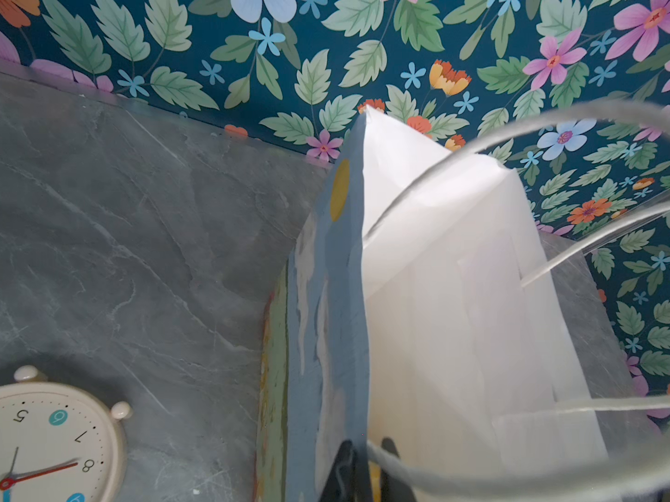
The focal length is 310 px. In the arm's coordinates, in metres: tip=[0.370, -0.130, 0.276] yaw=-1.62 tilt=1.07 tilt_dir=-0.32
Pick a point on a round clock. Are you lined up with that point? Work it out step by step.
Round clock: at (33, 439)
Going straight down, the gripper lands at: (307, 466)
Gap right in the picture ≈ -0.153 m
Gap up in the picture ≈ 0.018 m
Picture right, in the arm's axes = (cos(yaw), sin(yaw)) = (cos(-1.62), sin(-1.62)) = (-0.049, -0.999)
Picture up, in the arm's axes = (-sin(yaw), cos(yaw)) = (0.999, -0.049)
Move = gap right × picture right + gap up × picture up = -0.153 × (-0.049, -0.999) + 0.018 × (0.999, -0.049) = (0.025, 0.152) m
Goal = tip + move = (0.370, -0.130) + (0.025, 0.152) = (0.395, 0.022) m
Length of the move = √(0.025² + 0.152²) = 0.154 m
Lined up (within 0.02 m)? 0.154 ≥ 0.02, so no
